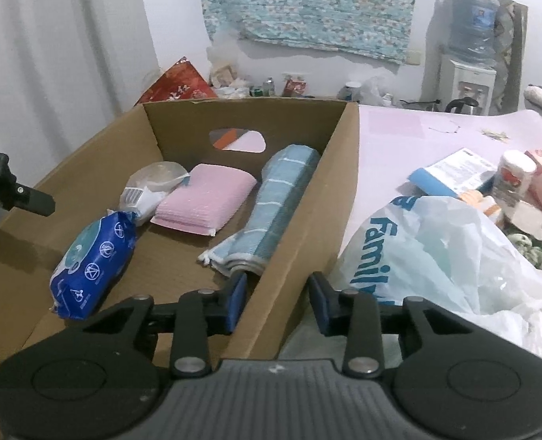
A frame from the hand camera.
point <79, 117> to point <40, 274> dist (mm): 1315
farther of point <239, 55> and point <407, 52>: point <239, 55>
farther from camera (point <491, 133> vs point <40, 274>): point <491, 133>
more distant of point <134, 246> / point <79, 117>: point <79, 117>
